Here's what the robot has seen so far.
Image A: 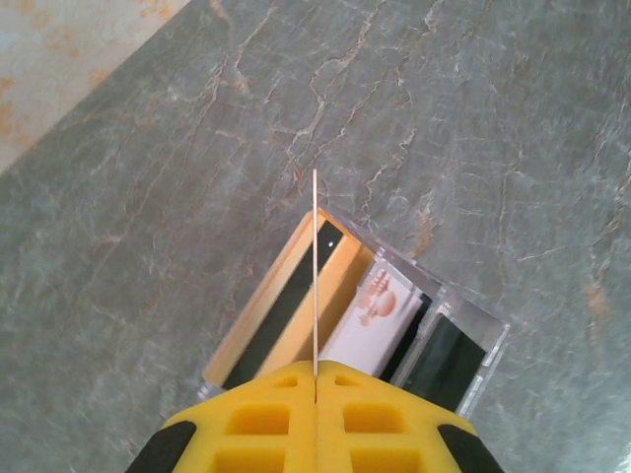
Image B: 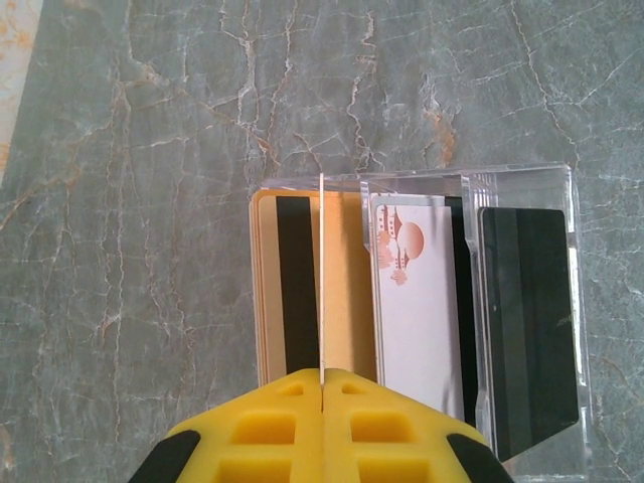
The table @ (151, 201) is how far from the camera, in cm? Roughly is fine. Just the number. 22
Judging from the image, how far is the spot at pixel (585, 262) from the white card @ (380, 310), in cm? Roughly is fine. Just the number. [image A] 13
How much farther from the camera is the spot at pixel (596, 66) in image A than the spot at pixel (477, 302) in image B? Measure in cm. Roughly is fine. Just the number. 12
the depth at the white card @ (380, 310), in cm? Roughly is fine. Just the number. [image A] 18
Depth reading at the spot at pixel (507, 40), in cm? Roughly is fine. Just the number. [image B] 17
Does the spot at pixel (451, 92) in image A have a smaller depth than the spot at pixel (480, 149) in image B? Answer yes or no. No
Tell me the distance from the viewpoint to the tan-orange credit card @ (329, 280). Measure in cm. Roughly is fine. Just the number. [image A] 18
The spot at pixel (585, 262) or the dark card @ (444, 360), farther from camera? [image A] spot at pixel (585, 262)
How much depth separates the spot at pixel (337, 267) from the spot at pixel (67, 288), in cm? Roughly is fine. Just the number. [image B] 10
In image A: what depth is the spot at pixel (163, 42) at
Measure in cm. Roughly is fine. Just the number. 29
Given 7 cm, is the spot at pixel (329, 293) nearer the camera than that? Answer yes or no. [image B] No
